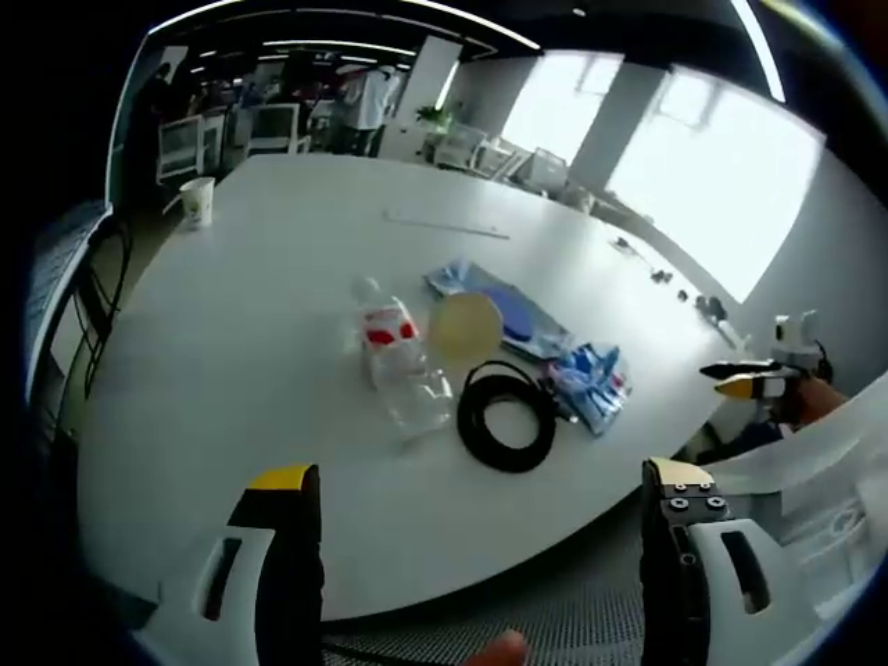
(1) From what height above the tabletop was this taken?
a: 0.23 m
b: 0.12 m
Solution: a
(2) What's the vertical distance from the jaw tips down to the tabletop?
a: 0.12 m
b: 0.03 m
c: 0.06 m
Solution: a
